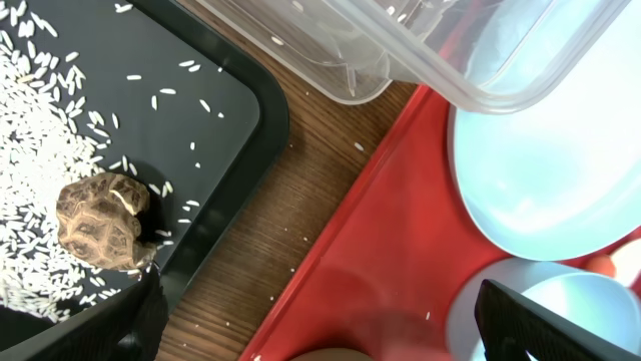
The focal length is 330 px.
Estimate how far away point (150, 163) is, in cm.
16.4
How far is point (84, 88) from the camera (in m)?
0.15
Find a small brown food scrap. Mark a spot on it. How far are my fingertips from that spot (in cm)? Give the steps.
Where the fingertips would meet: pixel (317, 297), depth ≈ 9.5 cm
Small brown food scrap: pixel (100, 221), depth ≈ 14.0 cm
Forward = object depth - fingertip depth = 14.0 - 9.5 = 4.5 cm
Right of the fingertips ≈ -9.4 cm
Down from the fingertips ≈ -1.7 cm
Distance = sqrt(forward^2 + right^2 + down^2) = sqrt(4.5^2 + (-9.4)^2 + (-1.7)^2) = 10.6 cm
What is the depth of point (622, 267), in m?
0.25
